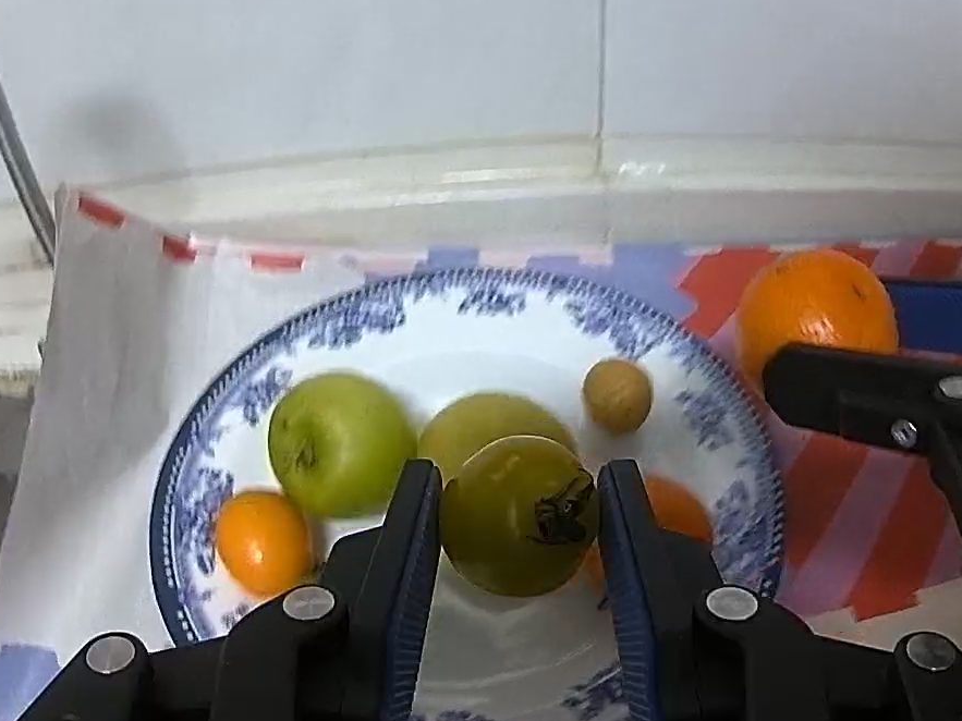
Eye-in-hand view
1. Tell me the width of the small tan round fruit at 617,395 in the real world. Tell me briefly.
My estimate is 27 mm.
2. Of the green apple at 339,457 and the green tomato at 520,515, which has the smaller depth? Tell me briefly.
The green tomato, I think.
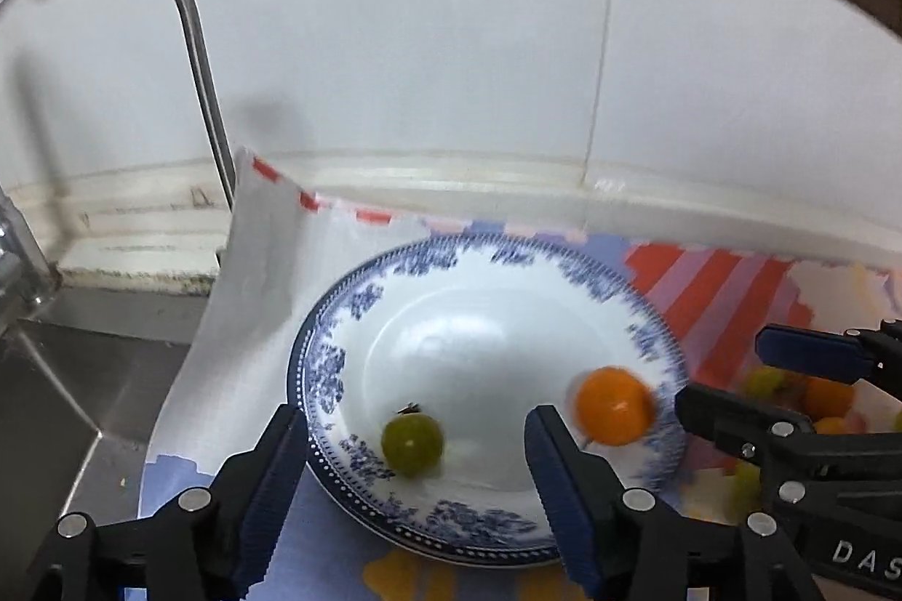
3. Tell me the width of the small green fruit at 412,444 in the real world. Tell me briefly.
My estimate is 31 mm.
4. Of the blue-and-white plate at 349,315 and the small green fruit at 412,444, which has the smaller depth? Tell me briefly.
The small green fruit, I think.
